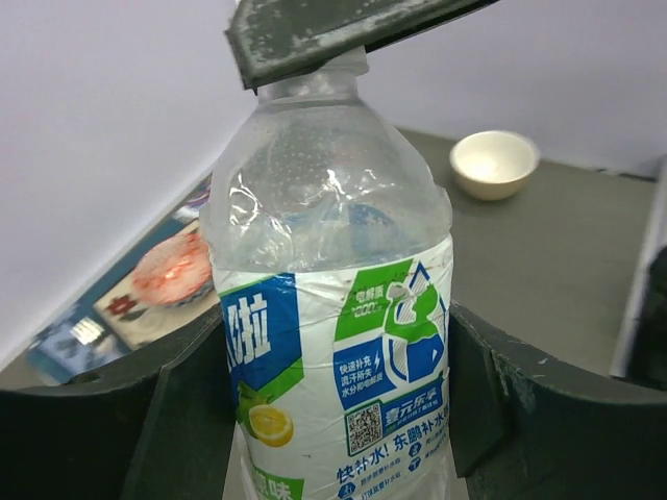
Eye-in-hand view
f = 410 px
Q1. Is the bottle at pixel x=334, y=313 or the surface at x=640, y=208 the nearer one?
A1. the bottle at pixel x=334, y=313

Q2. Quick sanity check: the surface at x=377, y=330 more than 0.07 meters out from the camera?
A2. yes

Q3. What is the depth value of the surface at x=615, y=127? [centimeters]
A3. 61.6 centimeters

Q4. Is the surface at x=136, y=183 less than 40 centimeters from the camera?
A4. no

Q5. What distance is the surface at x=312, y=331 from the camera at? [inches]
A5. 3.6 inches

